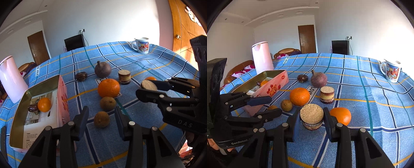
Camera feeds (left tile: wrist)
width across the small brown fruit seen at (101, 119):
2.5 cm
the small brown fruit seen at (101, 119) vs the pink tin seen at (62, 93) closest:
the small brown fruit
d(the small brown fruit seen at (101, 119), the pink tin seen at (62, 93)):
10.6 cm
